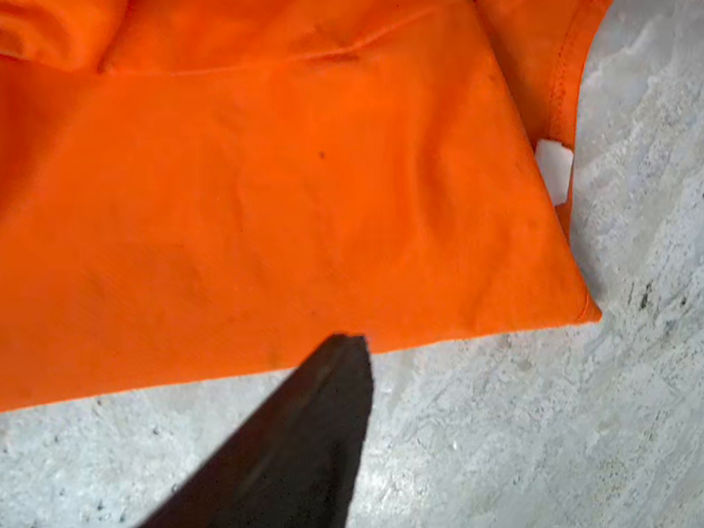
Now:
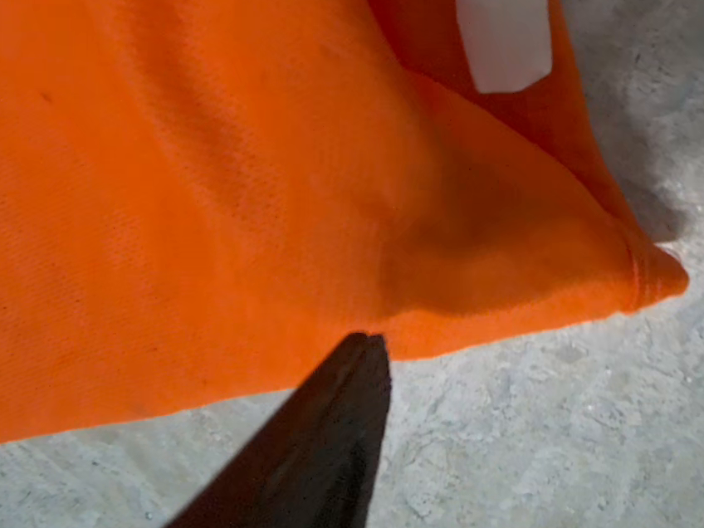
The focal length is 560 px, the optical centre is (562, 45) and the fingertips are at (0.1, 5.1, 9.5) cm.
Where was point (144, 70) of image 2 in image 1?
[422, 153]
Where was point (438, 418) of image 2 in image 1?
[437, 405]
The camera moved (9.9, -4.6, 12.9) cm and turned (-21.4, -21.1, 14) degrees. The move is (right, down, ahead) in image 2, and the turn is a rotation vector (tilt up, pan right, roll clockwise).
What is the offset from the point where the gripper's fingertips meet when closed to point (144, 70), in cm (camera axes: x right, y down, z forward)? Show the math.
In image 1: (422, 153)
Lens distortion: small
Without the rotation = (422, 153) rotated by (21.4, 21.1, -14) degrees = (636, -54)
Shift in x = 636 - 144 = 492 px
Pixels from centre = 636 - 562 = 74 px
Depth = (focal length * move right - pixels from centre * move ahead) / shift = (560 * 9.9 - 74 * 12.9) / 492 = (5544 - 954.6) / 492 = 4589.4 / 492 = 9.3 cm
Right of the camera = (x - centre x) * depth / focal length = (144 - 562) * 9.3 / 560 = -6.9 cm
Down from the camera = (y - centre y) * depth / focal length = (70 - 45) * 9.3 / 560 = 0.4 cm
From the fingertips = (right, down, depth) - fingertips = (-6.9, 0.4, 9.3) - (0.1, 5.1, 9.5) = (-7.0, -4.7, -0.2) cm
Would the fingertips close on that exact spot? no
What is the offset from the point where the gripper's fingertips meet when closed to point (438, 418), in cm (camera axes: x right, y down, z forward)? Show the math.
In image 1: (437, 405)
Lens distortion: small
Without the rotation = (437, 405) rotated by (21.4, 21.1, -14) degrees = (704, 152)
Shift in x = 704 - 438 = 266 px
Pixels from centre = 704 - 562 = 142 px
Depth = (focal length * move right - pixels from centre * move ahead) / shift = (560 * 9.9 - 142 * 12.9) / 266 = (5544 - 1831.8) / 266 = 3712.2 / 266 = 14.0 cm
Right of the camera ~ -3.1 cm
Down from the camera ~ 8.8 cm
From the fingertips = (right, down, depth) - fingertips = (-3.1, 8.8, 14.0) - (0.1, 5.1, 9.5) = (-3.2, 3.7, 4.5) cm
Would the fingertips close on that exact spot? no
